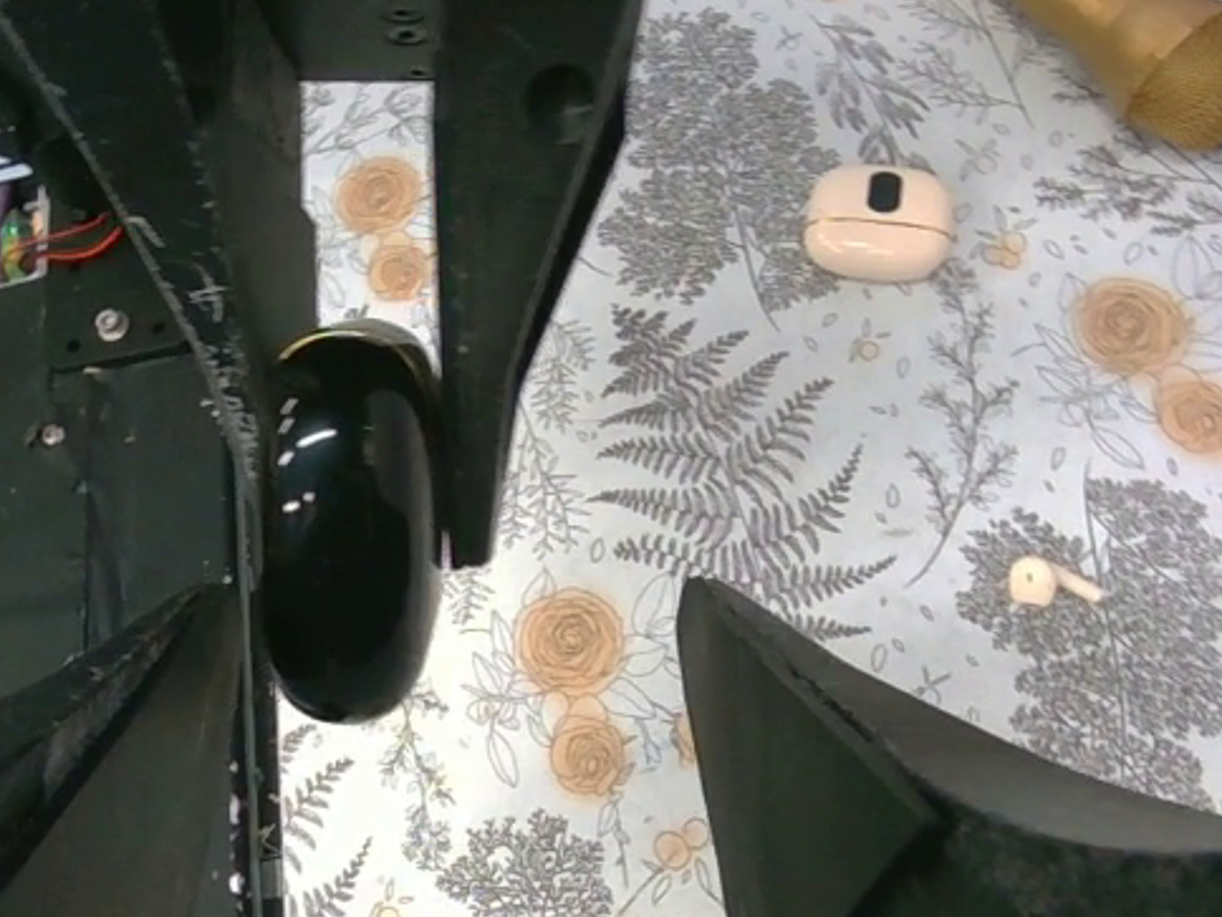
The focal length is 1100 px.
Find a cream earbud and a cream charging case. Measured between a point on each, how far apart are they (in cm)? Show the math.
Cream earbud: pixel (1036, 574), depth ~ 37.0 cm
Cream charging case: pixel (879, 233), depth ~ 40.8 cm
Offset across the image ~ 13.0 cm
Depth offset = 40.8 - 37.0 = 3.8 cm
Straight-line distance = sqrt(offset across the image**2 + depth offset**2) = sqrt(13.0**2 + 3.8**2) = 13.5 cm
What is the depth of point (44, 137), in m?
0.42
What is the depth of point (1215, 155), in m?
0.42
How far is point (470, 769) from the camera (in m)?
0.39
